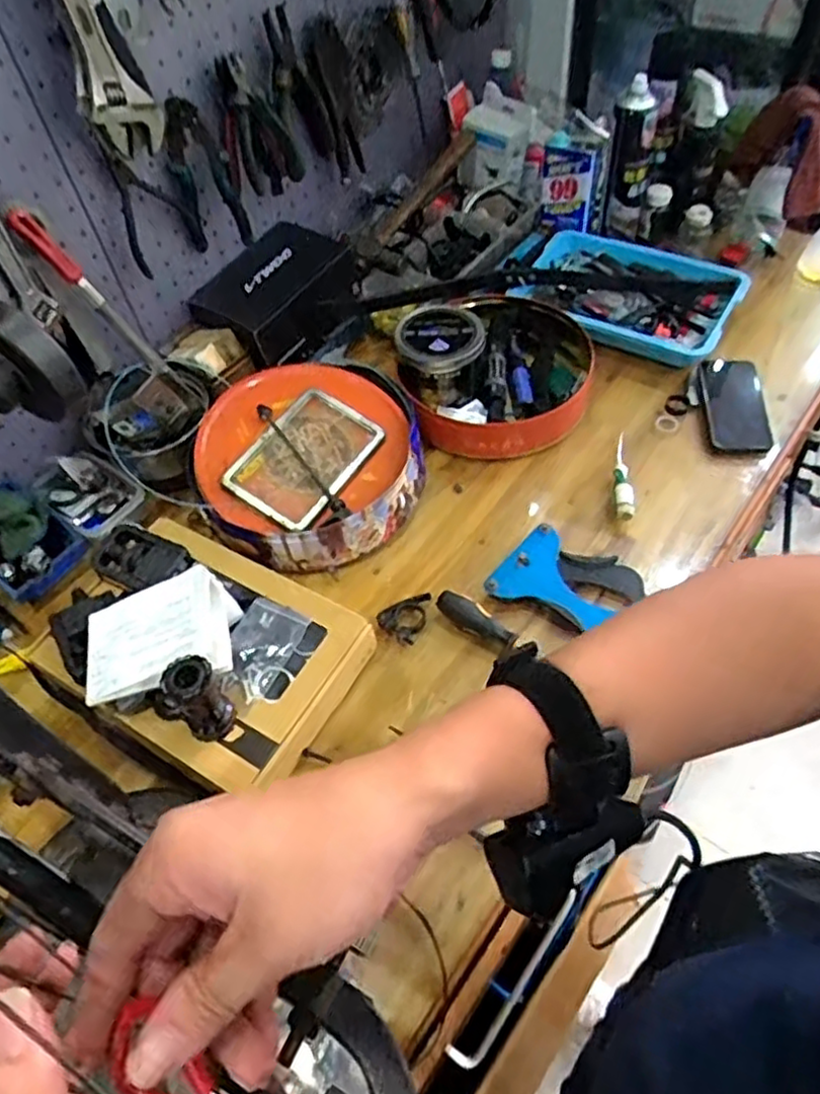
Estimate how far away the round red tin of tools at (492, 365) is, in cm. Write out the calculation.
Endpoints: (399, 377), (593, 377)
True size: about 27.4 cm
Size in the image = 593 - 399 = 194 px
Focal length: about 700 px
Distance from the camera = focal length * true size / size in the image = 700 * 27.4 / 194 = 98.9 cm
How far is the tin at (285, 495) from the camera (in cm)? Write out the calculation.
Endpoints: (192, 468), (425, 468)
True size: about 29.4 cm
Size in the image = 425 - 192 = 233 px
Distance from the camera = focal length * true size / size in the image = 700 * 29.4 / 233 = 88.3 cm
